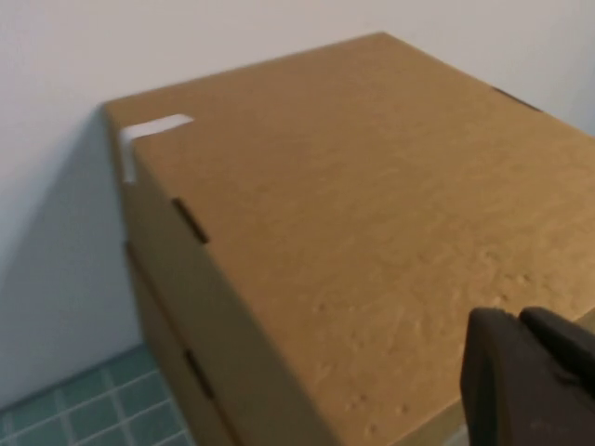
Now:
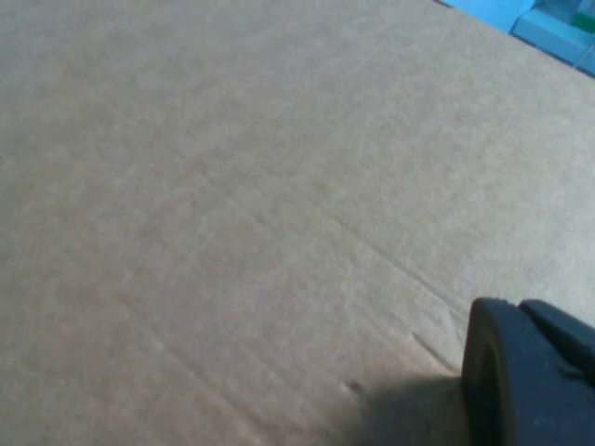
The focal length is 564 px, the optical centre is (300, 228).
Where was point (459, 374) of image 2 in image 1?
on the gripper
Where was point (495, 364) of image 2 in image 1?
on the gripper
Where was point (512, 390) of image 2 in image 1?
on the gripper
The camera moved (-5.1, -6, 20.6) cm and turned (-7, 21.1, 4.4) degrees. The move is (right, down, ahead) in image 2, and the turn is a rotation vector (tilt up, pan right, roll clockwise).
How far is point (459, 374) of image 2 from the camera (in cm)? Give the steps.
Same point in image 1: it moves with the camera, so can't triangulate
Depth ≈ 11.3 cm
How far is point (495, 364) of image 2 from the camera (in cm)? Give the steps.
Same point in image 1: it moves with the camera, so can't triangulate
Depth ≈ 9.2 cm
